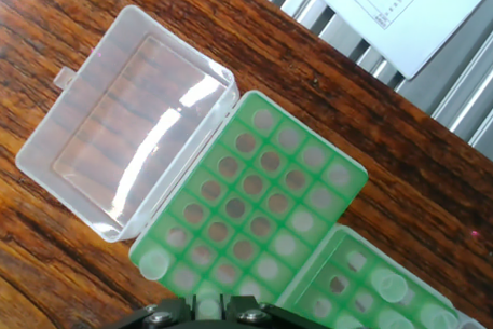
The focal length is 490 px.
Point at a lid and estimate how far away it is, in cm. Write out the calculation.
Location: (142, 107)
Endpoints: (63, 203), (183, 41)
Apparent span = √((183 - 63)² + (203 - 41)²) = 202 px
Actual span ≈ 17.0 cm
Depth = focal length × actual span / apparent span = 490 × 17.0 / 202 = 41.2 cm
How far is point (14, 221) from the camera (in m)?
0.415
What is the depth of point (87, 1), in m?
0.408
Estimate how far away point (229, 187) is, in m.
0.282
